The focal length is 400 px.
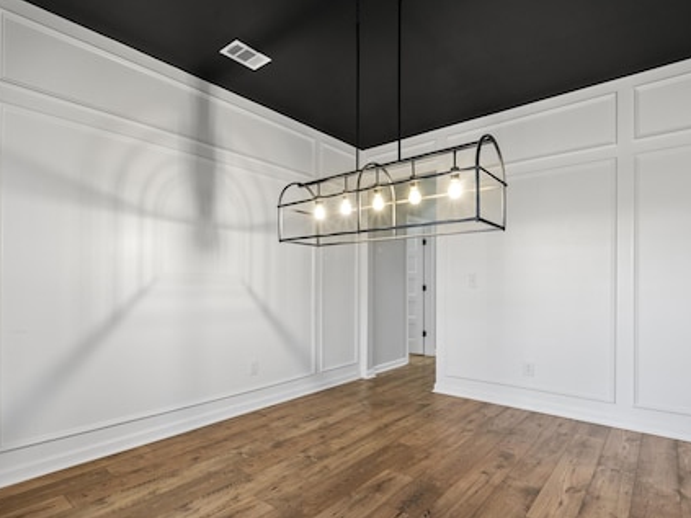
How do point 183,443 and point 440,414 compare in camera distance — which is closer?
point 183,443

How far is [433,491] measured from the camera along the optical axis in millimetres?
2193

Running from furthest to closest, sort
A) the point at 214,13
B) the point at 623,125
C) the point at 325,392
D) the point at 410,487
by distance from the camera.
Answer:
1. the point at 325,392
2. the point at 623,125
3. the point at 214,13
4. the point at 410,487

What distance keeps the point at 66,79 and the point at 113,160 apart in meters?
0.54

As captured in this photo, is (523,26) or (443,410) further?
(443,410)

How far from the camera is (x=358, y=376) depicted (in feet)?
16.2

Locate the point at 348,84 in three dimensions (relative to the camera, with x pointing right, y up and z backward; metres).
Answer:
(0.01, 1.48, -3.58)

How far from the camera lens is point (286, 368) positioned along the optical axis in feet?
13.0

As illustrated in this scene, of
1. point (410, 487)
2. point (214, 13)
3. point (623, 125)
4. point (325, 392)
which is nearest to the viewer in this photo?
point (410, 487)

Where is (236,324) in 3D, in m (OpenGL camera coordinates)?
(-1.01, -0.62, -3.52)

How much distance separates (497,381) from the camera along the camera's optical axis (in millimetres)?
3968

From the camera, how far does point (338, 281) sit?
4731 millimetres

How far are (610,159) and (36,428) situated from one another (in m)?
4.75

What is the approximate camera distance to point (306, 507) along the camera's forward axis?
2.00 metres

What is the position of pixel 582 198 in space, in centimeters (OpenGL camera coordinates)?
(210, 51, -368)

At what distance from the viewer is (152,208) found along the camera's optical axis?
118 inches

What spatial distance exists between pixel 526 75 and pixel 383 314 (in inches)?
124

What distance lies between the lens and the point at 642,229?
335cm

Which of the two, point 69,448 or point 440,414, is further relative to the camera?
point 440,414

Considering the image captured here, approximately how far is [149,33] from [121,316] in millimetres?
1967

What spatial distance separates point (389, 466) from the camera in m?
2.50

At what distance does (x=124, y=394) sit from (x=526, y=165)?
4.03 m

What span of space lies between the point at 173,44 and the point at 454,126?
9.42 ft
